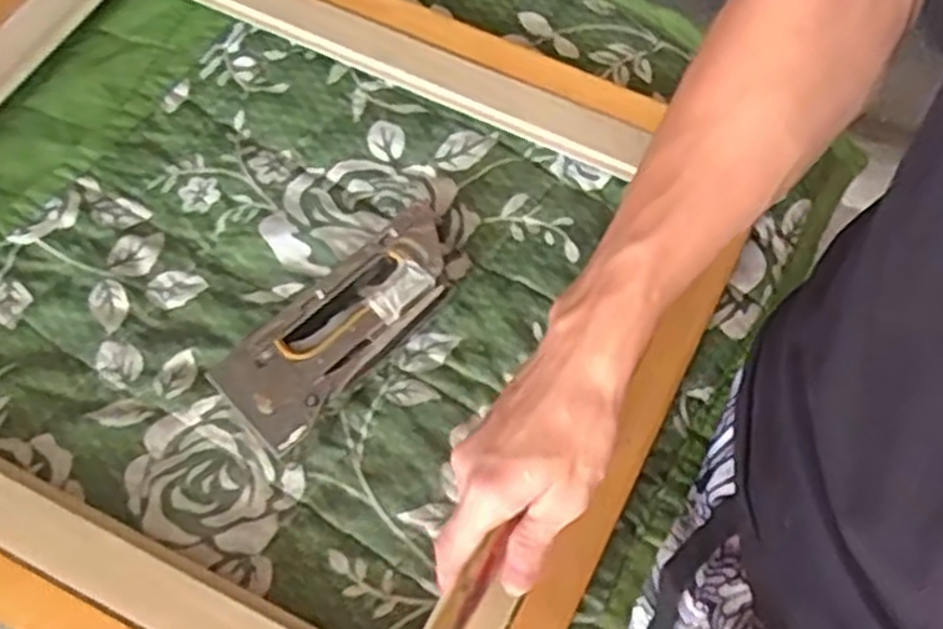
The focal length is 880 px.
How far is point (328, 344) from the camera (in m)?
0.550
